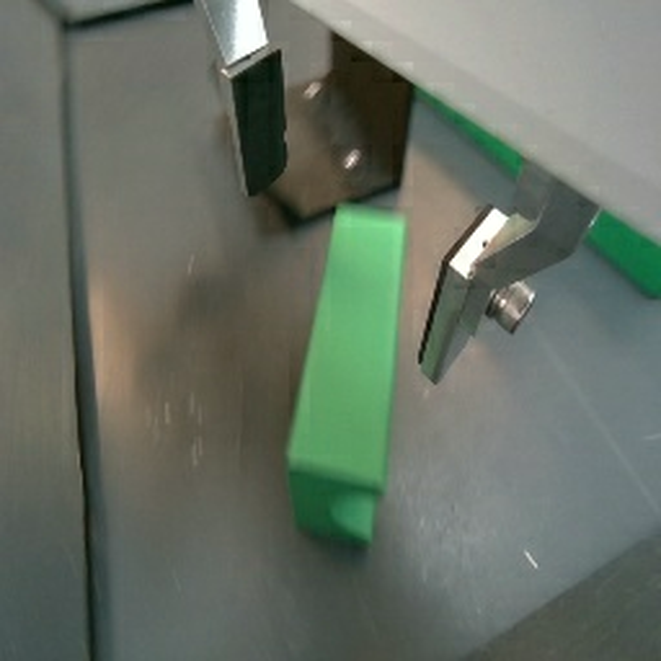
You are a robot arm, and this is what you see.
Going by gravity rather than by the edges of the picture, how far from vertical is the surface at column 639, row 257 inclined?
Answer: Around 2 degrees
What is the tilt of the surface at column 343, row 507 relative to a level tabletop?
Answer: Around 88 degrees
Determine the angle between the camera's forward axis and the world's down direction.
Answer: Around 36 degrees
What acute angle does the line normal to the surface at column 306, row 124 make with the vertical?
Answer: Around 1 degree
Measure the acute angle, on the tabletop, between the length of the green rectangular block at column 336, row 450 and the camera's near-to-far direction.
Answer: Around 10 degrees
